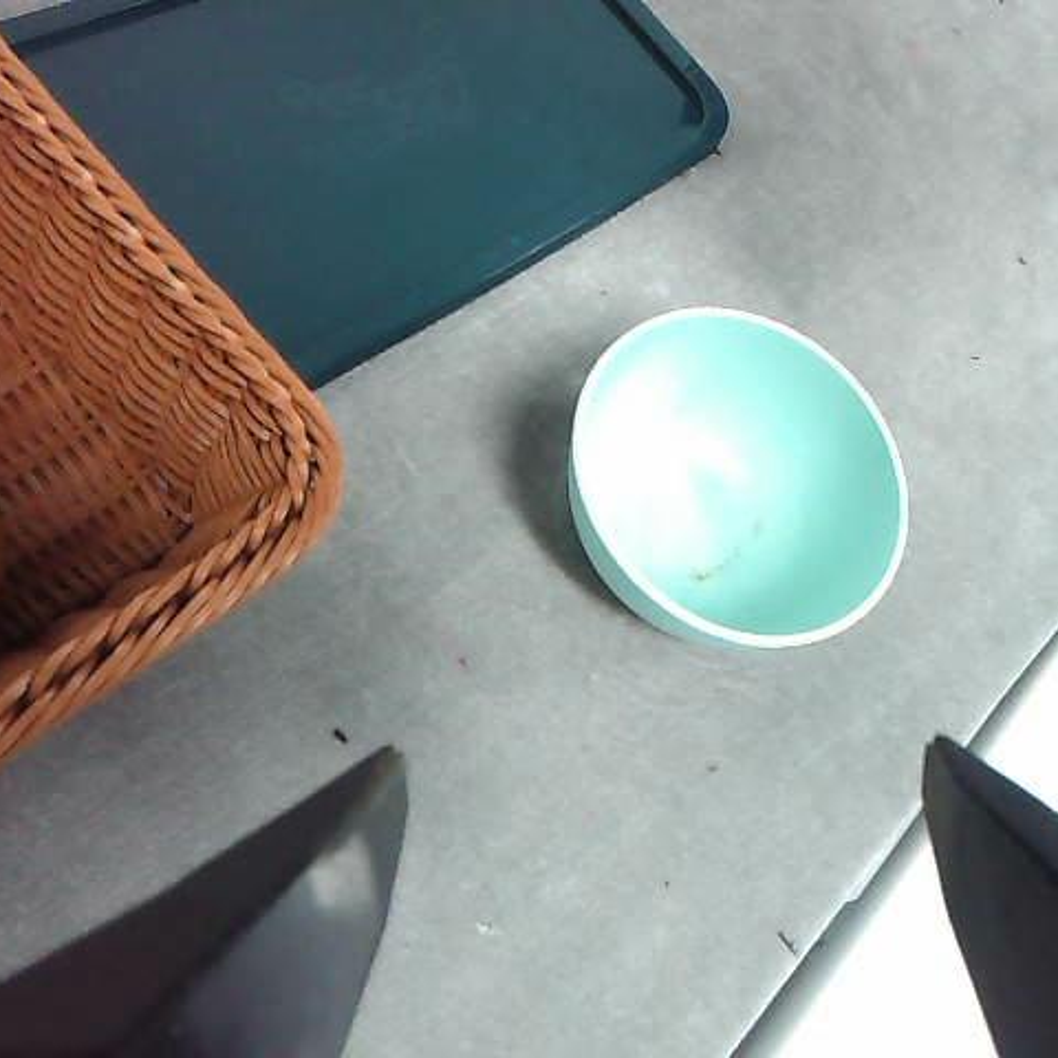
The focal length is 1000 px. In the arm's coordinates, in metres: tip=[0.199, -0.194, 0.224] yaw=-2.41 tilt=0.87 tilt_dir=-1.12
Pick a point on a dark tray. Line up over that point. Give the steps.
Dark tray: at (369, 155)
Where the gripper would land: (458, 930)
Gap right in the picture ~ -0.060 m
Gap up in the picture ~ 0.268 m
Picture right, in the arm's axes = (cos(yaw), sin(yaw)) = (cos(-2.41), sin(-2.41)) = (-0.744, -0.668)
Picture up, in the arm's axes = (-sin(yaw), cos(yaw)) = (0.668, -0.744)
Move = gap right * picture right + gap up * picture up = -0.060 * (-0.744, -0.668) + 0.268 * (0.668, -0.744) = (0.224, -0.159) m
New position = tip + move = (0.199, -0.194) + (0.224, -0.159) = (0.423, -0.353) m
Distance to move = sqrt(0.224**2 + (-0.159)**2) = 0.275 m
Lined up to begin with (within 0.02 m)? 0.275 >= 0.02, so no
